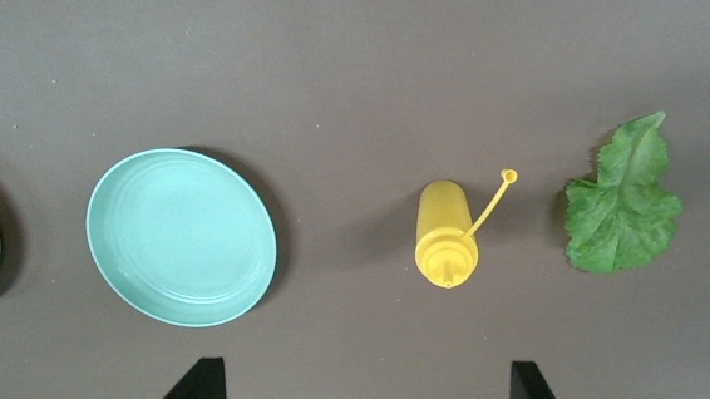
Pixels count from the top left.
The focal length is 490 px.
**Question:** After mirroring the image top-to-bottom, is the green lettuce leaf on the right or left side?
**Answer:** Right

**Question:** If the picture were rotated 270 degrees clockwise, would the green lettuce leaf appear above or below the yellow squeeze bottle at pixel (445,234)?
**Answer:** Above

